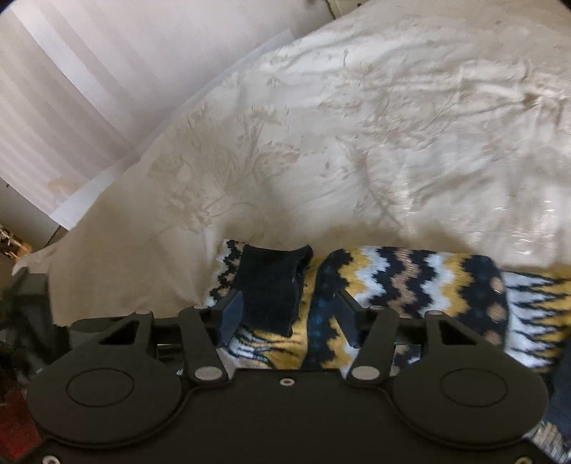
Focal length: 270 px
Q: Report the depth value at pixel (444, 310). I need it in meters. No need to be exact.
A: Approximately 0.14 meters.
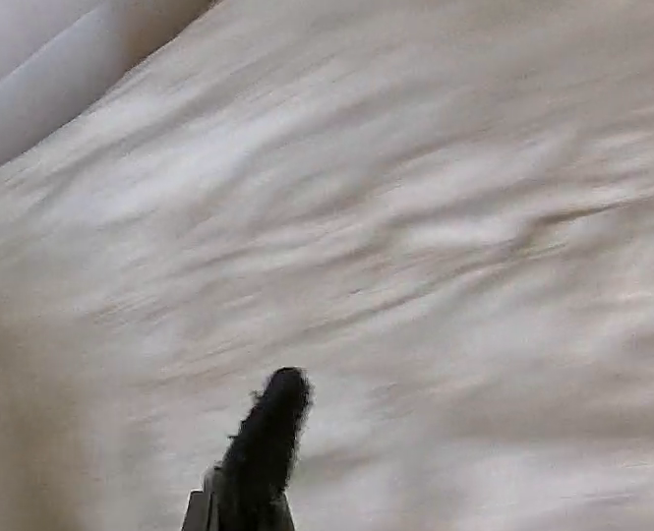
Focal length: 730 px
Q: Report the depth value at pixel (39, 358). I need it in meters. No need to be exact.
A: Approximately 0.45 meters.
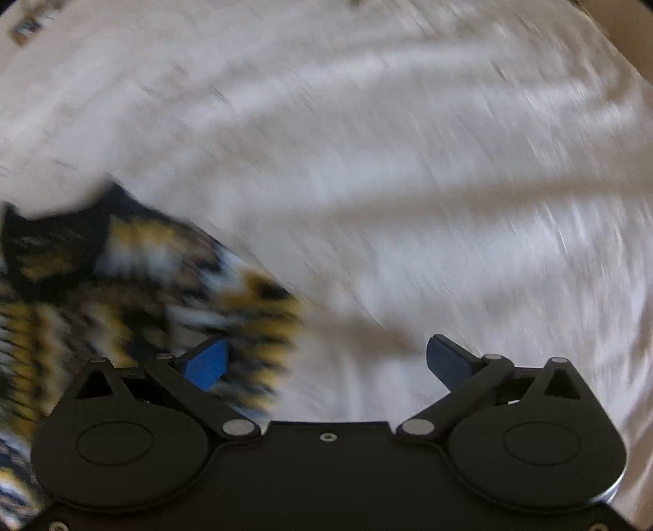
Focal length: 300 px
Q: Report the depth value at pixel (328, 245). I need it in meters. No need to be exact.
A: Approximately 0.15 meters.
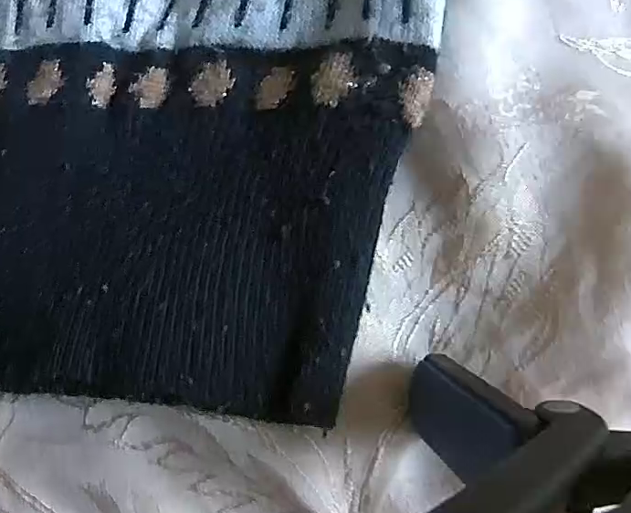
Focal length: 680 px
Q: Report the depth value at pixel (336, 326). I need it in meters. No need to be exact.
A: Approximately 0.14 meters.
